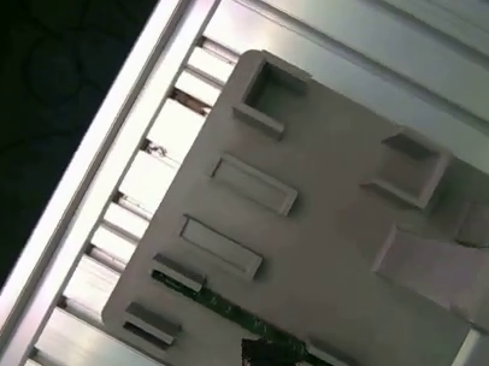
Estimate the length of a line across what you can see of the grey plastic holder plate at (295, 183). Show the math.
Actual size ≈ 21.7 cm
Edges: (173, 184), (463, 341)
Size in pixels = √((463 − 173)² + (341 − 184)²) = 330 px
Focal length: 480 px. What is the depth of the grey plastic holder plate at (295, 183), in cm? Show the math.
Depth = focal length × actual size / size in pixels = 480 × 21.7 / 330 = 31.6 cm
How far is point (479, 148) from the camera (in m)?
0.32
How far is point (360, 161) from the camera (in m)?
0.31
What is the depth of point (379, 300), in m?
0.31
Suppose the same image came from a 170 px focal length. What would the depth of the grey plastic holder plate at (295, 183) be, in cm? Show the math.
Depth = focal length × actual size / size in pixels = 170 × 21.7 / 330 = 11.2 cm
